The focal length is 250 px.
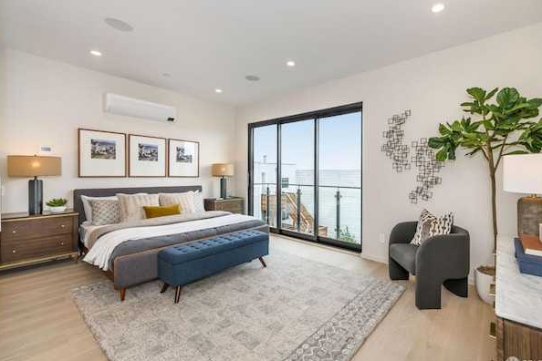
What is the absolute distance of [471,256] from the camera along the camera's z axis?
3084 mm

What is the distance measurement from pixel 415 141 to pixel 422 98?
1.90 ft

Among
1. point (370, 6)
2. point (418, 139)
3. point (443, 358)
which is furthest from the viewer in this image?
point (418, 139)

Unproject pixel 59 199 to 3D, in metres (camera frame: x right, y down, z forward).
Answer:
(-3.10, 0.27, 3.79)

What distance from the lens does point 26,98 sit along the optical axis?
11.7ft

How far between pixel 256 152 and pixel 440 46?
3.86 meters

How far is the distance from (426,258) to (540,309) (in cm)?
153

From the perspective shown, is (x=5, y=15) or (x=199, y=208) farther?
(x=199, y=208)

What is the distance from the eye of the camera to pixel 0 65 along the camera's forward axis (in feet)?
11.0

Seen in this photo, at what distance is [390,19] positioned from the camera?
2.61 m

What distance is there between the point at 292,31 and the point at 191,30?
3.77 feet

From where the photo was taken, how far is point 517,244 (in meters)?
1.74

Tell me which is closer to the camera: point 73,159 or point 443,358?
point 443,358

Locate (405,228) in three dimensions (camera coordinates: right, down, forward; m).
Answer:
(1.69, 0.60, 3.17)

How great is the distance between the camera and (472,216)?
306 cm

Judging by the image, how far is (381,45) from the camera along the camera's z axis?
3.13 metres

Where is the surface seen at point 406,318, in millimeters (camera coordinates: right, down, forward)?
(1252, 1274, 2338)

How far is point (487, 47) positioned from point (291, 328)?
12.3ft

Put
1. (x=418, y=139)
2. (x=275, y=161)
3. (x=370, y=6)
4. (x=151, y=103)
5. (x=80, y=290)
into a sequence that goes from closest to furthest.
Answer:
(x=370, y=6), (x=80, y=290), (x=418, y=139), (x=151, y=103), (x=275, y=161)

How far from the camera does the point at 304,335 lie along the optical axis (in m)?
2.09

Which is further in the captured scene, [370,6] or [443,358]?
[370,6]

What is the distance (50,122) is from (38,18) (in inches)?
61.5

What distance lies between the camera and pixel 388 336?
82.3 inches
